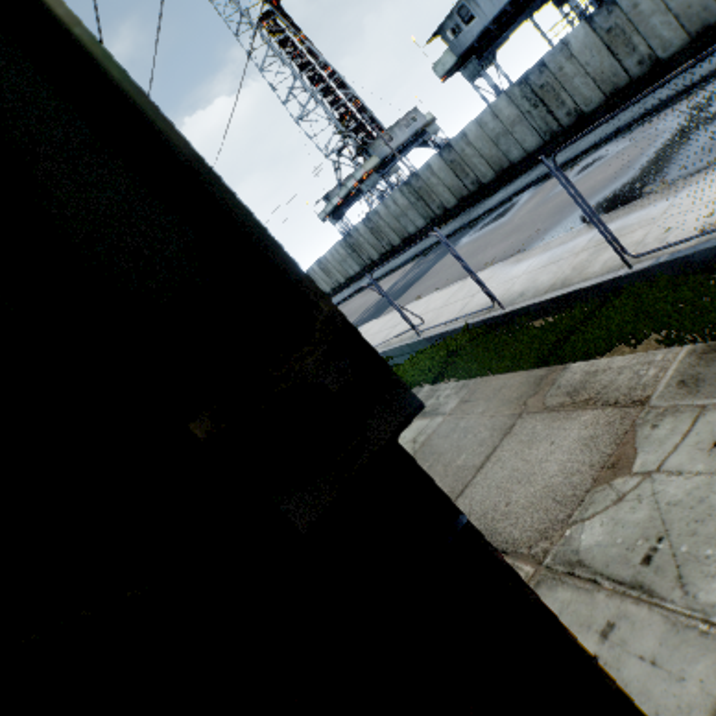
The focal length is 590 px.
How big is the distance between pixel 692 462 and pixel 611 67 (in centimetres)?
2051

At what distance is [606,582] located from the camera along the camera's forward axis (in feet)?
15.1

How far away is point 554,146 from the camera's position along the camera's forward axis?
975 inches

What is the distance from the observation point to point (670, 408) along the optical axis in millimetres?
5617

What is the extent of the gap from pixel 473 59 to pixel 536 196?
13.9 meters

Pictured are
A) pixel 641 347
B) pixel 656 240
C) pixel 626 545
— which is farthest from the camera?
pixel 656 240

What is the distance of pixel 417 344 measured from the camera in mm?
15671

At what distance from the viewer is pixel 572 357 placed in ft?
27.1

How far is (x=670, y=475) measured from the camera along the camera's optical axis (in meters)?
4.95

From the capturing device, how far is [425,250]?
3181cm

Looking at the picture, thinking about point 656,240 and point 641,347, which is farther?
point 656,240

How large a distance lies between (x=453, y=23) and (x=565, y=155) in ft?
36.4

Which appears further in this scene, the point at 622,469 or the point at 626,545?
the point at 622,469

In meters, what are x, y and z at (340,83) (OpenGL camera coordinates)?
(-1.63, 27.50, -56.99)

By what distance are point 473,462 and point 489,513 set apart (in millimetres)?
1277

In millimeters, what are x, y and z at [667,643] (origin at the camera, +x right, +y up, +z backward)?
(1964, -1785, -3858)

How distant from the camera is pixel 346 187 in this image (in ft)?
180

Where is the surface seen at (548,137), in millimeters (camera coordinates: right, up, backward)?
(8299, 9576, -24657)

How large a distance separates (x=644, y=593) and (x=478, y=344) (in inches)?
299

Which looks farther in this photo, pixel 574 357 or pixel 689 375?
pixel 574 357

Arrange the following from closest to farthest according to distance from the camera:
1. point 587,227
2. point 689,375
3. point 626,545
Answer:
point 626,545 → point 689,375 → point 587,227

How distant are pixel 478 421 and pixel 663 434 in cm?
337

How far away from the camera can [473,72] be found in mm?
31031
